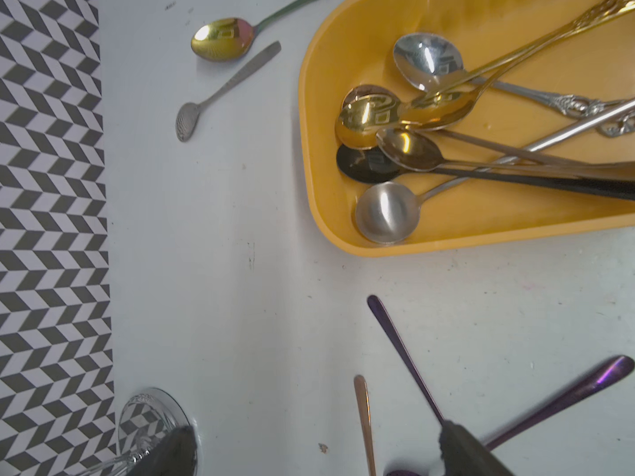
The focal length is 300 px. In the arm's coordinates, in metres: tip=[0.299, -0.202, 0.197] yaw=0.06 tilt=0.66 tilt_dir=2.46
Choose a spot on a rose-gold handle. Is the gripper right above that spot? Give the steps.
Rose-gold handle: at (365, 421)
Going straight down, the gripper lands at: (412, 318)
Gap right in the image ≈ -0.043 m
Gap up in the image ≈ -0.098 m
Image right, in the arm's axes = (cos(yaw), sin(yaw)) = (cos(0.06), sin(0.06)) = (0.998, 0.060)
Image up, in the arm's axes = (-sin(yaw), cos(yaw)) = (-0.060, 0.998)
Move = gap right × image right + gap up × image up = -0.043 × (0.998, 0.060) + (-0.098) × (-0.060, 0.998) = (-0.037, -0.100) m
Target = tip + move = (0.299, -0.202) + (-0.037, -0.100) = (0.262, -0.302) m
Length of the move = √((-0.037)² + (-0.100)²) = 0.107 m
Lined up (within 0.02 m)? 0.107 ≥ 0.02, so no
